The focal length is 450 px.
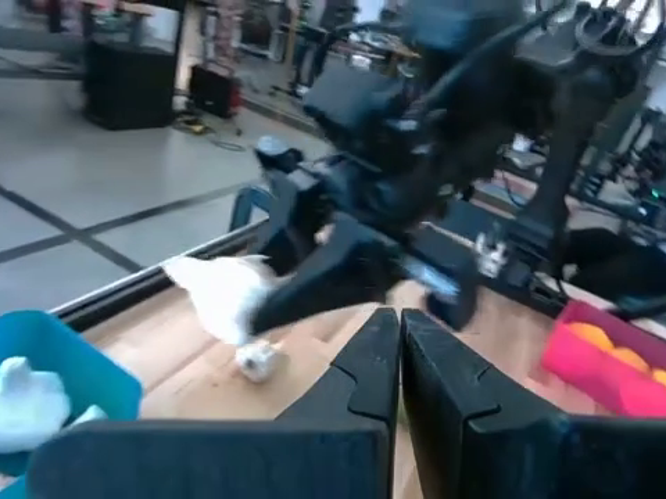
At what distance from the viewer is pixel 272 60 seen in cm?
532.0

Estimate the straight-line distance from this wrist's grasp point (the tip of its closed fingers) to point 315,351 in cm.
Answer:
39.4

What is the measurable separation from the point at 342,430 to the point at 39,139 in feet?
11.61

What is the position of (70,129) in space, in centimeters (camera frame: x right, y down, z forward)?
(-182.3, -83.6, 323.2)

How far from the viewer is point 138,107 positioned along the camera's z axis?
3546mm

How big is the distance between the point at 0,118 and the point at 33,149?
0.51 meters

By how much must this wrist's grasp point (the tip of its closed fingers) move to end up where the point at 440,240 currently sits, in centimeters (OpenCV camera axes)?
(3.6, -2.4, 10.9)

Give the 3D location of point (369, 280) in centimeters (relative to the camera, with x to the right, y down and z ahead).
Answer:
(2.0, 1.6, 23.7)

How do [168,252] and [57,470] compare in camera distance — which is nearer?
[57,470]

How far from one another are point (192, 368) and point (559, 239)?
0.57m

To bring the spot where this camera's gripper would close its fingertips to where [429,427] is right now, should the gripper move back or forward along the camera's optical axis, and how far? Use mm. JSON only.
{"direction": "back", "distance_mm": 34}

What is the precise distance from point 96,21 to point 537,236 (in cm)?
392.5

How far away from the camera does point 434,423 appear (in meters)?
0.07

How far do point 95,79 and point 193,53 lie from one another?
1.35 metres

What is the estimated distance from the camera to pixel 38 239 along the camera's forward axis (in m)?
2.02

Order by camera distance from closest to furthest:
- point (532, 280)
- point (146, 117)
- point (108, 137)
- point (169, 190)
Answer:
point (532, 280) → point (169, 190) → point (108, 137) → point (146, 117)

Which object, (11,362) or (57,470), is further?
(11,362)

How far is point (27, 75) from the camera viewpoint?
3.24m

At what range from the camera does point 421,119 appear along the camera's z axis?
9.44 inches

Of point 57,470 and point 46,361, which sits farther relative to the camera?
point 46,361

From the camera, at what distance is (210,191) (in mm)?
2963

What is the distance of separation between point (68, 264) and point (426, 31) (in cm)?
205.0

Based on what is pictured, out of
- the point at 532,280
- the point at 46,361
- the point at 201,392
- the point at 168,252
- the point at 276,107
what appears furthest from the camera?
the point at 276,107

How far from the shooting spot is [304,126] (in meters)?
5.13

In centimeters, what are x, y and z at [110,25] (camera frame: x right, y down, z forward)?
(-172.0, -173.9, 358.6)

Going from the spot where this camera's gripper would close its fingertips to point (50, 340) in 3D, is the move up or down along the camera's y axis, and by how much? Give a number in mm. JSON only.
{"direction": "down", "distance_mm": 47}

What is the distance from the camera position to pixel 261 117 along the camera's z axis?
16.363ft
